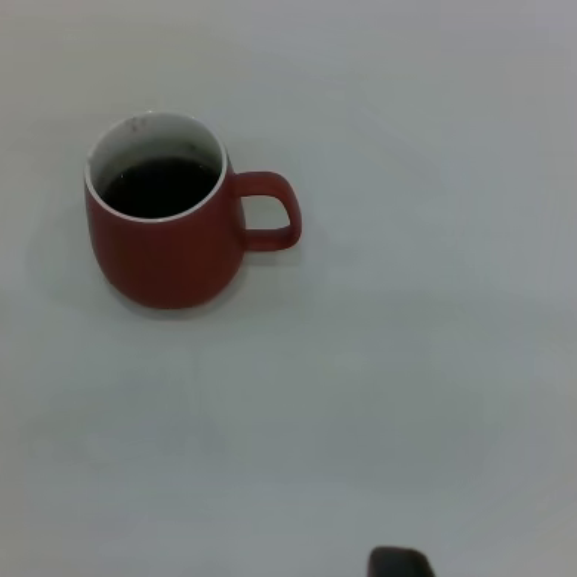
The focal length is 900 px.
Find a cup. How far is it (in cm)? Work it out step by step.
Position in the image: (167, 262)
Edges: (125, 120), (229, 280)
Size in the image = sqrt((229 - 125)^2 + (280 - 120)^2) = 191 px
True size ≈ 11.3 cm
Depth = focal length * true size / size in the image = 900 * 11.3 / 191 = 53.2 cm
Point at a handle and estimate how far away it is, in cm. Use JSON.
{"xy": [249, 184], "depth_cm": 53.0}
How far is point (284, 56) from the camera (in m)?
0.679
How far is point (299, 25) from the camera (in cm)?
69.6
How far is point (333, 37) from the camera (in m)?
0.689
